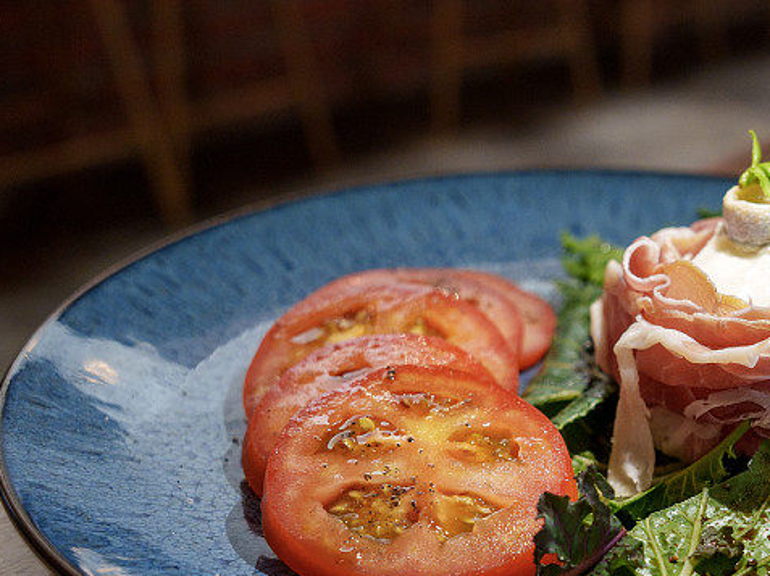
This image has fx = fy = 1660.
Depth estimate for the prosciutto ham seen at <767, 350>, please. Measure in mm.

~384mm

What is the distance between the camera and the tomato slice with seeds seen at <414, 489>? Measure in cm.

~36.1cm

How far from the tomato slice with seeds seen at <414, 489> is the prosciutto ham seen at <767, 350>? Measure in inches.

~3.5in

